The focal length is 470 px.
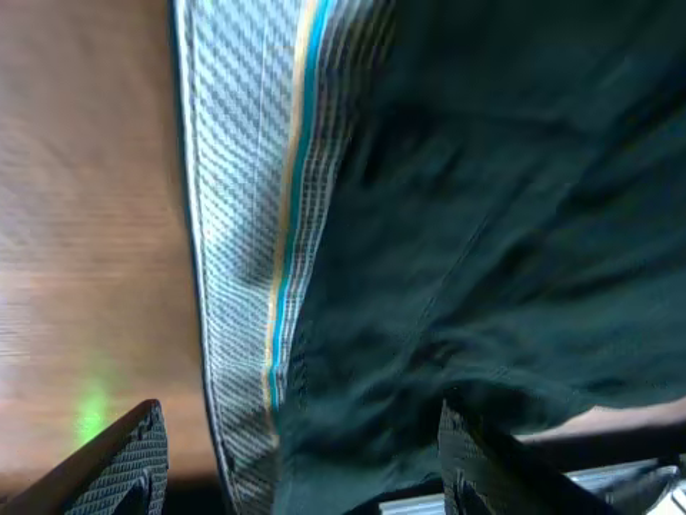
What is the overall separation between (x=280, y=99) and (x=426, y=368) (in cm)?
10.5

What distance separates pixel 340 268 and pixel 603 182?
6.5 cm

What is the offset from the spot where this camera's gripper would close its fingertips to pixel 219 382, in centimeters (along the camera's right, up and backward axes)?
(-2.6, -0.1, -3.3)

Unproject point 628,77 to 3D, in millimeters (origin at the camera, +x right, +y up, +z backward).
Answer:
(53, 34, -91)

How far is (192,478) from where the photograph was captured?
196 mm

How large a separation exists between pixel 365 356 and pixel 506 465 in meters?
0.068

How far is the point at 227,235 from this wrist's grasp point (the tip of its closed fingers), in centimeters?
4.1

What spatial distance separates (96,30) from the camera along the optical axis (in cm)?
6.3

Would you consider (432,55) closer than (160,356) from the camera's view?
Yes

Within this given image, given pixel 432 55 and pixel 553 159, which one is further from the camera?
pixel 553 159

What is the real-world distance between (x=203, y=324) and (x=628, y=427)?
0.950 ft

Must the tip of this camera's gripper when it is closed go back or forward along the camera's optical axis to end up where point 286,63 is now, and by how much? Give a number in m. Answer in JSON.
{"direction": "back", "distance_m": 0.024}

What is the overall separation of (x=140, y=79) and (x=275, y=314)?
62 millimetres

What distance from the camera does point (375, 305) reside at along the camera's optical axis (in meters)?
0.119

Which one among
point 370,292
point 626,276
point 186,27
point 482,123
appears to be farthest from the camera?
point 626,276

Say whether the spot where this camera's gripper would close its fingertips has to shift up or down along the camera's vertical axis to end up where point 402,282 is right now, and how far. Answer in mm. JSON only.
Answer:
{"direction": "up", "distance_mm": 28}

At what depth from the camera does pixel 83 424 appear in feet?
0.462

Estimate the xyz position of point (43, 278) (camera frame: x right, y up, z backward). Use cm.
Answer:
(-6.4, -0.4, -9.3)

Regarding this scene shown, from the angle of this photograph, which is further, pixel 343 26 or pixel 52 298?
pixel 52 298

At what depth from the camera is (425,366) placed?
15.2cm

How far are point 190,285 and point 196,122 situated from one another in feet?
0.145

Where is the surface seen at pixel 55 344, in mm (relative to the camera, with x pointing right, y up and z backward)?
(-72, -22, -109)

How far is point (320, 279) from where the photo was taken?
10.8 centimetres

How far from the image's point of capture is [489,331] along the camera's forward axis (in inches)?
5.88

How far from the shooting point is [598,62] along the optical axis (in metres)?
0.086

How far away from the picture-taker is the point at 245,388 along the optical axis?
0.431ft

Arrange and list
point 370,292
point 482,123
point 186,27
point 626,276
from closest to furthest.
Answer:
point 186,27 < point 482,123 < point 370,292 < point 626,276
